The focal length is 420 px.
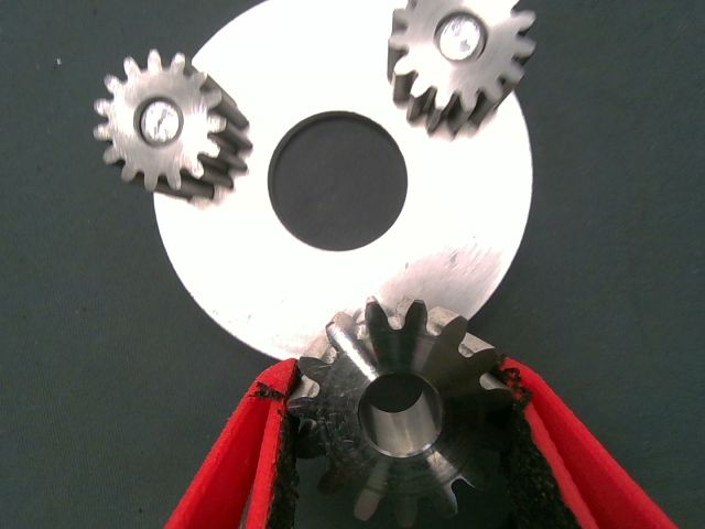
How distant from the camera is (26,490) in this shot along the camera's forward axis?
177mm

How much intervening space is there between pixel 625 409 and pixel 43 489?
240 mm

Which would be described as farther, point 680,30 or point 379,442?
point 680,30

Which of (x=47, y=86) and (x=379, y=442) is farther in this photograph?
(x=47, y=86)

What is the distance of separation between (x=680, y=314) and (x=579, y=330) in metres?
0.040

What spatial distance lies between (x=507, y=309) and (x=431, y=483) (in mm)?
100

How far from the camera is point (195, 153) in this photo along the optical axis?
131 mm

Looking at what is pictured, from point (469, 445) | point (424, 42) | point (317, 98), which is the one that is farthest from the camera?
point (317, 98)

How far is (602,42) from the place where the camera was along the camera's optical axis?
0.160m

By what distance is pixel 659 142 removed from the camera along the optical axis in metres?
0.160

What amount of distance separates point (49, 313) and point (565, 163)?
0.215m

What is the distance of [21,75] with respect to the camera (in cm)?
16.8

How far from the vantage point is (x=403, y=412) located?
8.5 centimetres

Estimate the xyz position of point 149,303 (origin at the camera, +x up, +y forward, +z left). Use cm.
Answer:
(-1.8, 16.9, 8.4)

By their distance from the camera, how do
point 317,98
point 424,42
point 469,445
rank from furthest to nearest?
point 317,98, point 424,42, point 469,445

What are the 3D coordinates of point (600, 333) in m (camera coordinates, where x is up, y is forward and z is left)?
(-0.029, 0.163, -0.094)

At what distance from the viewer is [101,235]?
169mm

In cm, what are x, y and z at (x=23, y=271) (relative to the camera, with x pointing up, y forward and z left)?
(-0.5, 17.2, 13.8)

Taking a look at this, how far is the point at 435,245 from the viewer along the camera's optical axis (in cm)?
15.6

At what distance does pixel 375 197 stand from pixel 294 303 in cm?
5.0

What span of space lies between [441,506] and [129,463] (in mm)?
151

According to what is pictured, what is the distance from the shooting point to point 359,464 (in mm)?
75
